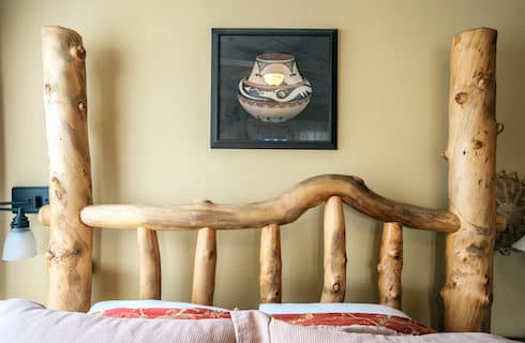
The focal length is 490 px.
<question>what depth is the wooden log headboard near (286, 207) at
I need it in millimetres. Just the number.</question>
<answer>1875</answer>
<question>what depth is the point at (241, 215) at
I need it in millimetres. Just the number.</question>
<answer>1872</answer>
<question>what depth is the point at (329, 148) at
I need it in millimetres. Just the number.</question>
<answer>2016</answer>
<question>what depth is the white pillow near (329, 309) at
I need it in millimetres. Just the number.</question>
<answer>1741</answer>
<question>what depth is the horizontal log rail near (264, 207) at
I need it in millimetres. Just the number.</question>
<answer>1880</answer>
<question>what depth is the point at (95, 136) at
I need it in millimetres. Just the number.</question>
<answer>2048</answer>
